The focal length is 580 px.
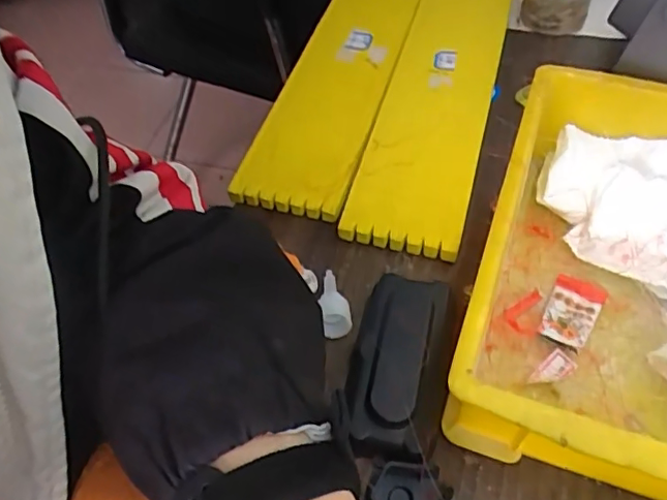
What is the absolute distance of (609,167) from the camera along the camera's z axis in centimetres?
36.4

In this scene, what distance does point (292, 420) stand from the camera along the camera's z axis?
21.9cm

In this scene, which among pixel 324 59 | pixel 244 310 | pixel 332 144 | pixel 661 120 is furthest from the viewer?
pixel 332 144

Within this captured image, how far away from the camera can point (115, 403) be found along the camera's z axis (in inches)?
9.36

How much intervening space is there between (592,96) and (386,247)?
165 mm

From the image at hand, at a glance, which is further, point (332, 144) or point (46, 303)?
point (332, 144)

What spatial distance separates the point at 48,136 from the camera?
26.6 cm

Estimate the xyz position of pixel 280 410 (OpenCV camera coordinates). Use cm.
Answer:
(-2.0, 6.2, 22.1)

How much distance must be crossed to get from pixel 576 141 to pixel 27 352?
0.343 m

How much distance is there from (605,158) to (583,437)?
20.5 cm

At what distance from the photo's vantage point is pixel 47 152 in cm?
27.1

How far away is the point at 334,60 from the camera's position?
0.505 meters

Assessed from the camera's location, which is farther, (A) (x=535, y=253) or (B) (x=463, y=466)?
(A) (x=535, y=253)

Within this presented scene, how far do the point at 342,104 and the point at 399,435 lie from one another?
1.131 feet

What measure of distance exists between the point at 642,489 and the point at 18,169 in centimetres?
32.1

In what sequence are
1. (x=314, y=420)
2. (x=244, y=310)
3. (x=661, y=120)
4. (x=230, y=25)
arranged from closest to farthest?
1. (x=314, y=420)
2. (x=244, y=310)
3. (x=661, y=120)
4. (x=230, y=25)

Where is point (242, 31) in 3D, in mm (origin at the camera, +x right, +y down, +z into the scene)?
(-125, -301, 792)

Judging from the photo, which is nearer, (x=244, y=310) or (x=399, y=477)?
(x=244, y=310)

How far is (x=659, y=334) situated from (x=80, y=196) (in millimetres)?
325

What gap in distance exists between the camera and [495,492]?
29.3 cm

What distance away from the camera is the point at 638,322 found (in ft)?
1.094

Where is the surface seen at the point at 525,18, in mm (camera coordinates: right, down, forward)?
(177, -213, 528)

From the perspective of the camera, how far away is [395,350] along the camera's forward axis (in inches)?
12.26
